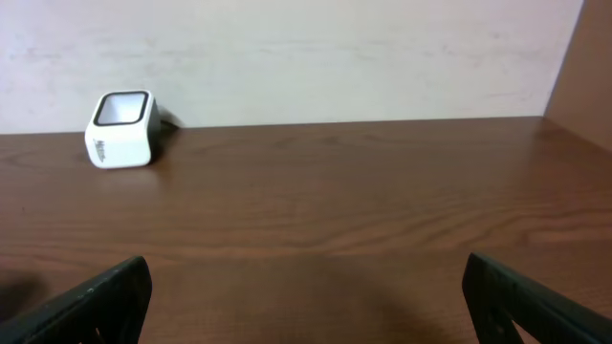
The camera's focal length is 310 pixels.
In this image, the depth of the spot at (505,298) is roughly 0.078 m.
In this image, the depth of the spot at (445,298) is roughly 0.268 m.
In this image, the depth of the spot at (381,218) is roughly 0.362 m.
In this image, the depth of the spot at (373,76) is roughly 0.555 m.
